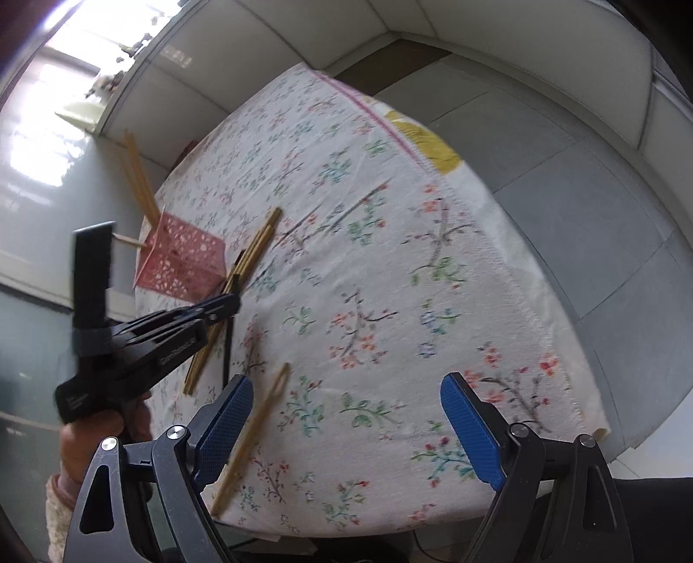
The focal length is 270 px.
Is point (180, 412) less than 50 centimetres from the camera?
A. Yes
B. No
A
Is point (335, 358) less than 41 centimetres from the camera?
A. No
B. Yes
B
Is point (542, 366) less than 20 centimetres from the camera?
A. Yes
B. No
A
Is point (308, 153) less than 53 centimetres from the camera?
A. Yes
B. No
A
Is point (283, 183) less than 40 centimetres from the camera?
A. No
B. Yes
B
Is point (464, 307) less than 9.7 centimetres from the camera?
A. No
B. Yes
A
